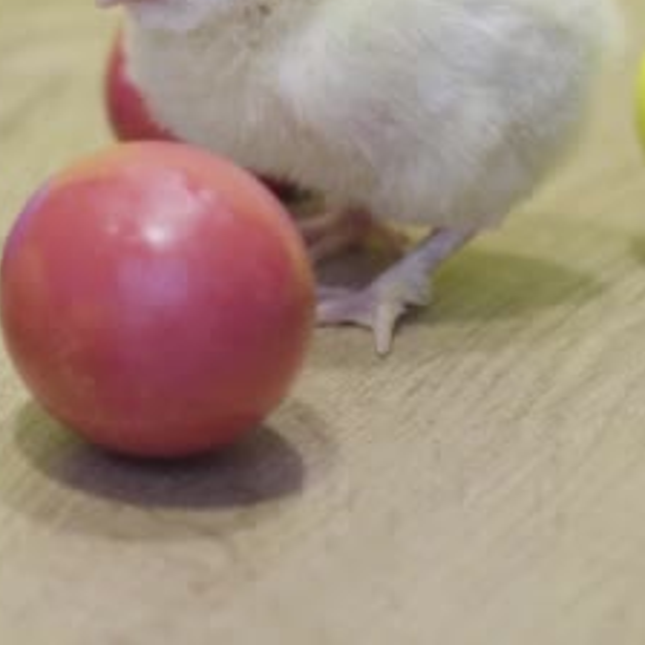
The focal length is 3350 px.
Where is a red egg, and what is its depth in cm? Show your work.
Position in the image: (156, 300)
Edges: (44, 185), (266, 416)
Span in the image = sqrt((266 - 44)**2 + (416 - 185)**2) = 320 px
Physical span ~ 4.4 cm
Depth = focal length * physical span / span in the image = 3350 * 4.4 / 320 = 46.1 cm
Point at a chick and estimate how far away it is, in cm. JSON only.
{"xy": [355, 38], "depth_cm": 51.1}
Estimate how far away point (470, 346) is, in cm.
52.1
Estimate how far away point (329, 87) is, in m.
0.511
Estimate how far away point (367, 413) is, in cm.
49.8
